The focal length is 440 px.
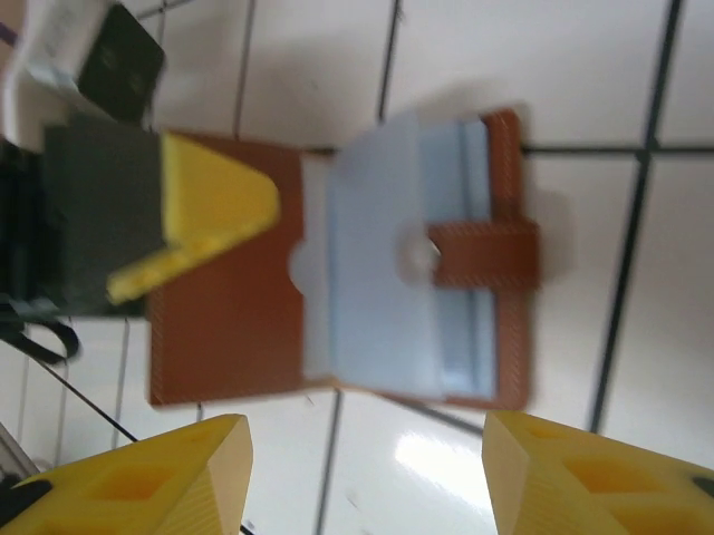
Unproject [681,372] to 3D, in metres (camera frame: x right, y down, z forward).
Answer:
(0.091, 0.028, 0.123)

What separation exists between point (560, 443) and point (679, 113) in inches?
4.23

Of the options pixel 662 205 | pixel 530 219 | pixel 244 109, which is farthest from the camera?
pixel 244 109

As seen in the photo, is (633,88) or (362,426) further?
(362,426)

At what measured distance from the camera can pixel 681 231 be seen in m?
0.124

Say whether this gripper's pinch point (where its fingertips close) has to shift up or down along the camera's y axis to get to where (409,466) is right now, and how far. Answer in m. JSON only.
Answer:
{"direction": "down", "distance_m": 0.043}

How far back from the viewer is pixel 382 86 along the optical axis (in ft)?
0.616

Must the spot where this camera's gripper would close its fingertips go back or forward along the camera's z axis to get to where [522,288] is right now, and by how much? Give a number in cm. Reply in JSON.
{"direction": "forward", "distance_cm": 5.1}

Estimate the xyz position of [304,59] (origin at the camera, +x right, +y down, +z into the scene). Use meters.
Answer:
(-0.026, -0.105, 0.217)

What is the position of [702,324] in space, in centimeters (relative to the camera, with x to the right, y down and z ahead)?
(9.5, 1.5, 12.0)

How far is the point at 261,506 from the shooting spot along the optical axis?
22.5cm

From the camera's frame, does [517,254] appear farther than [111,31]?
No

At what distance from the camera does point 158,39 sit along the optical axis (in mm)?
303

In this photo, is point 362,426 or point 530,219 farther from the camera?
point 362,426

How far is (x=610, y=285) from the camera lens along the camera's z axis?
13.4cm

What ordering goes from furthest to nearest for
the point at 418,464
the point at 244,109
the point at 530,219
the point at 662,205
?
1. the point at 244,109
2. the point at 418,464
3. the point at 530,219
4. the point at 662,205

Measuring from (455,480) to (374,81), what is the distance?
16.5 centimetres

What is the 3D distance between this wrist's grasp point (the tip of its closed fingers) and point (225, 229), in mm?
81

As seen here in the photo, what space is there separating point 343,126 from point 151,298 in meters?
0.110

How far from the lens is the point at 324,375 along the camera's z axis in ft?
0.611

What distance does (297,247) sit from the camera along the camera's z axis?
182 millimetres

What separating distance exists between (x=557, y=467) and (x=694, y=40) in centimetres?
12.8

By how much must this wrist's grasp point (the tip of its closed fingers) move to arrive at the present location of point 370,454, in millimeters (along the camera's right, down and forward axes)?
(4, 42, 92)

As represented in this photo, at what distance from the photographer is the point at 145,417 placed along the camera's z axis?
0.980 feet

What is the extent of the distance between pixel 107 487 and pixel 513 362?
0.403 ft

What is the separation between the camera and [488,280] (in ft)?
0.478

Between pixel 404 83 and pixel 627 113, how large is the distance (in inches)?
3.32
